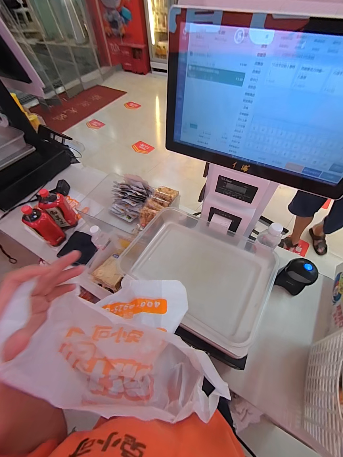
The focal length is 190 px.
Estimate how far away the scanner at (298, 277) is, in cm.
64.2
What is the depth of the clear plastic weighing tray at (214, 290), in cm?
52.2
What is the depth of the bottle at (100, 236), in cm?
69.7
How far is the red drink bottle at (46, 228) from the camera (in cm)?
74.5
